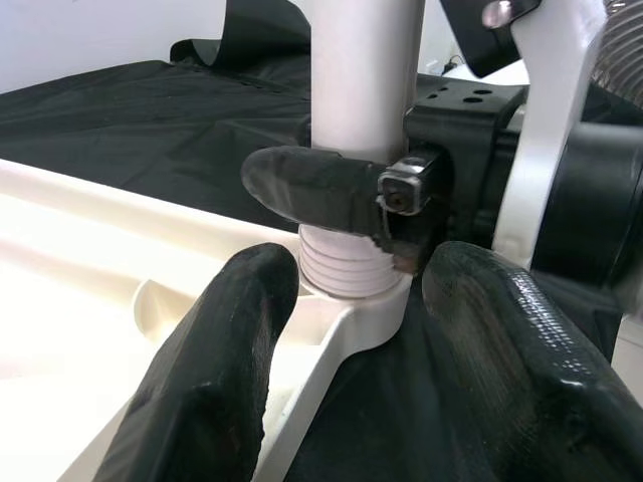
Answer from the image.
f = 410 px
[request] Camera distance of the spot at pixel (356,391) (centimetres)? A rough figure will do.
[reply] 16
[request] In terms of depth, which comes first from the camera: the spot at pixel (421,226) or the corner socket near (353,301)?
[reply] spot at pixel (421,226)
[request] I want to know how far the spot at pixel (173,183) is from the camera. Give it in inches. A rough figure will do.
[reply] 11
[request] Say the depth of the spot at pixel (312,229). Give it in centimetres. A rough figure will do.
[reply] 15
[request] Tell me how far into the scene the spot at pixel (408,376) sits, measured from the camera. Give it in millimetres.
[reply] 170
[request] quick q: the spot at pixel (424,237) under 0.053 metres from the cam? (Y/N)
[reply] N
